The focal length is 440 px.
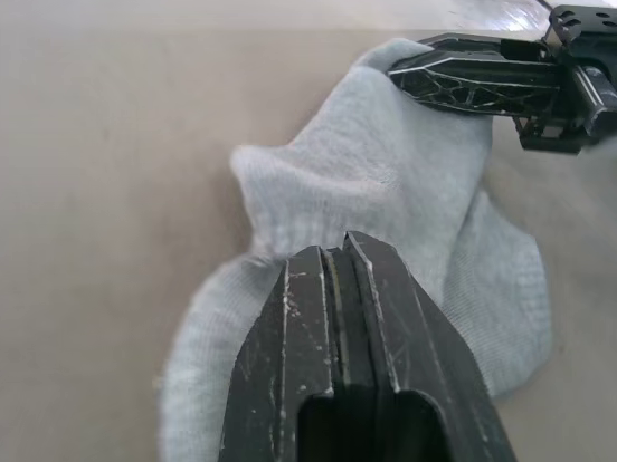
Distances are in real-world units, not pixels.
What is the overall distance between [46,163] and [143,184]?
0.096ft

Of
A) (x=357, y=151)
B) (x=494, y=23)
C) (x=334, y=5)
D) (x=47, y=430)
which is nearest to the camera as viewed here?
(x=47, y=430)

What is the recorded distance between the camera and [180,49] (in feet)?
0.610

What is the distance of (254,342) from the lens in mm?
65

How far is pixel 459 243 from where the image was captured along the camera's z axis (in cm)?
16.5

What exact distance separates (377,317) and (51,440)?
84 mm

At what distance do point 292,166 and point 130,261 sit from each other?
0.183 ft

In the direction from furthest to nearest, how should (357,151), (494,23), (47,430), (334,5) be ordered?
(494,23) > (334,5) > (357,151) > (47,430)

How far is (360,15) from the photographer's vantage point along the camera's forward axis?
0.870ft

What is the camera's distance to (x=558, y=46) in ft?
0.650

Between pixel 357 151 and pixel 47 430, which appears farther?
pixel 357 151

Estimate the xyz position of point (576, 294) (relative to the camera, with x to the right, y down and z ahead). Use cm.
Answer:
(12.1, 2.9, 20.1)

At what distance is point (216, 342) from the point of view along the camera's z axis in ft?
0.343

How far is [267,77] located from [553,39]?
0.132 meters

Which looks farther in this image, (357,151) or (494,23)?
(494,23)

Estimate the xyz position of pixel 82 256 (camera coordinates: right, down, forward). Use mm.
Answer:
(-64, 7, 122)

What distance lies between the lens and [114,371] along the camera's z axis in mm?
108

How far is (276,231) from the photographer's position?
4.80 inches

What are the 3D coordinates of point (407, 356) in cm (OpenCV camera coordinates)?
(1.3, 1.7, 5.9)

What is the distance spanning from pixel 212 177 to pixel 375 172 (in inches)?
2.22

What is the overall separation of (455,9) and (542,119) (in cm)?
17.1

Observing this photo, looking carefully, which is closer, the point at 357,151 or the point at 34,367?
the point at 34,367

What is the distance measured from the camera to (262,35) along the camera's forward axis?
0.213m
